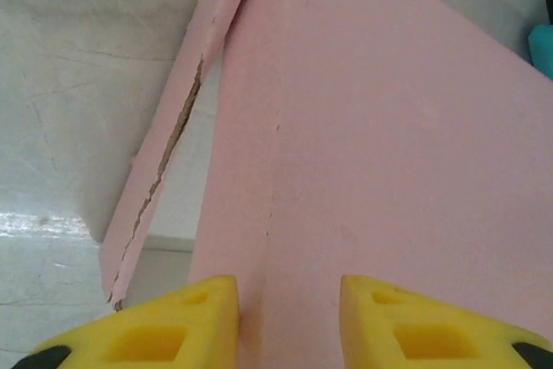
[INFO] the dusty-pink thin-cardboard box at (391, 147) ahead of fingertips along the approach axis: 4.4 cm
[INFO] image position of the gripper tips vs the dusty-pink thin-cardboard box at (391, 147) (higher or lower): lower
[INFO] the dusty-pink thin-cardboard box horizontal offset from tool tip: right by 2.9 cm
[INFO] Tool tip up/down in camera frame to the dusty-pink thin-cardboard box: up
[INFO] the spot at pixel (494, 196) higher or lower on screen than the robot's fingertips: higher
